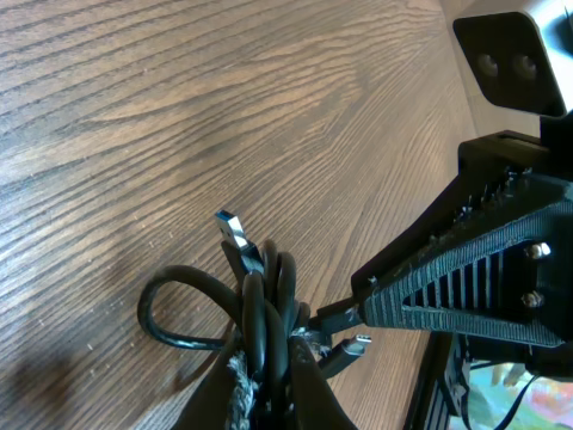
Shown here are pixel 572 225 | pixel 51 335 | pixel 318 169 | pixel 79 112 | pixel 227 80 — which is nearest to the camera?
pixel 572 225

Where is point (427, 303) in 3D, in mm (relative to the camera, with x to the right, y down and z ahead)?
(53, 34, 148)

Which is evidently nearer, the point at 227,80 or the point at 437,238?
the point at 437,238

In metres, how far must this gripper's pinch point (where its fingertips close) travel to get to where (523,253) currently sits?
0.10

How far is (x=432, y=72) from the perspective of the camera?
671 millimetres

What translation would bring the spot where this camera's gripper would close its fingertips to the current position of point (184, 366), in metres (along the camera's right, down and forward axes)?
(-0.049, 0.043, 0.101)

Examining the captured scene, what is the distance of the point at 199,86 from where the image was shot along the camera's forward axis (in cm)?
23.4

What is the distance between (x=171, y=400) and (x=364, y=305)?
113mm

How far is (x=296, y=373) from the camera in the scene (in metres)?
0.07

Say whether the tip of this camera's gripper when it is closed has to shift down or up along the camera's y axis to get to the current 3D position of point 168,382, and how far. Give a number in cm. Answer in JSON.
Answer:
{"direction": "down", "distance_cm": 4.8}

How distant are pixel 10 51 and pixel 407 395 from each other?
1.402 ft

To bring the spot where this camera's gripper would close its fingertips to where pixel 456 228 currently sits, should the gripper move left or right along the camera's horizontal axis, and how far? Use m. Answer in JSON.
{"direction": "right", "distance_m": 0.064}

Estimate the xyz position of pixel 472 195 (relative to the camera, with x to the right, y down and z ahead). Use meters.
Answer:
(0.071, -0.008, 0.150)

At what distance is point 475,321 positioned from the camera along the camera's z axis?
14.8 centimetres

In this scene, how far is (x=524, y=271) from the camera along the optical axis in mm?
142

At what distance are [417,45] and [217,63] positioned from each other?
18.64 inches

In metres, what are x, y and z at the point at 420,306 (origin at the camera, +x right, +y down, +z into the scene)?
(0.051, 0.034, 0.148)

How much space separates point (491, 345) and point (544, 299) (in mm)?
361

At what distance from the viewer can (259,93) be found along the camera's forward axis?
0.915ft

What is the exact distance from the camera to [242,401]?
0.226 ft

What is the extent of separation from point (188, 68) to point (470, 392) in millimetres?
468

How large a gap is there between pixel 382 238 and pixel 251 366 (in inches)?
13.80

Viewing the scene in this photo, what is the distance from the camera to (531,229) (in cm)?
13.1

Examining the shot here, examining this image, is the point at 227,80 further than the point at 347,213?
No

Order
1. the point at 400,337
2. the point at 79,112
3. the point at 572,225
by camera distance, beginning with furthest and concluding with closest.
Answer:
the point at 400,337, the point at 79,112, the point at 572,225

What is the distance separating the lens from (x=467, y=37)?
14.6 cm

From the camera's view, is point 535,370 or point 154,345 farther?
point 535,370
